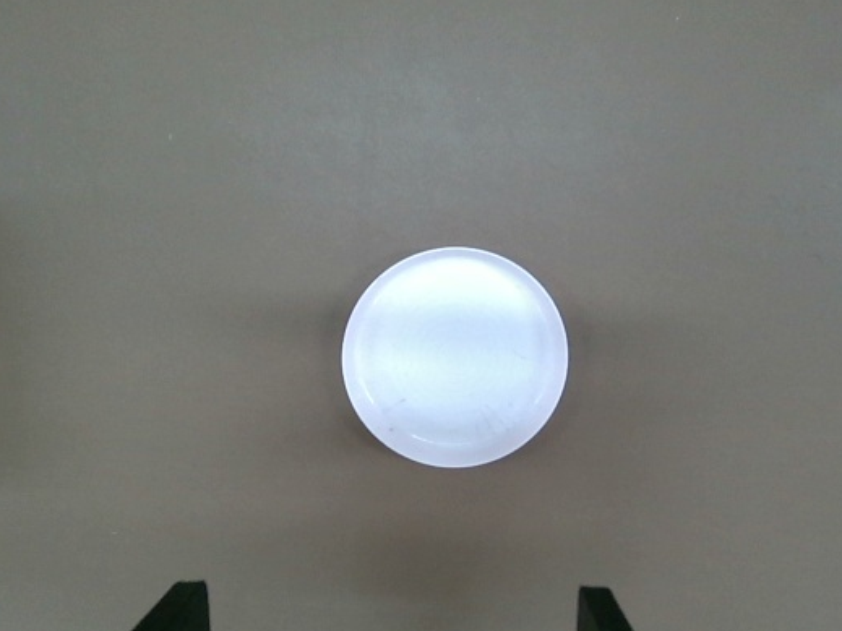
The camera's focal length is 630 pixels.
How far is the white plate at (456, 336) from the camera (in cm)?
51.5
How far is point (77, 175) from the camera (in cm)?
48.9
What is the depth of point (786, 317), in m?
0.522
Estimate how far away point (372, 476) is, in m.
0.551
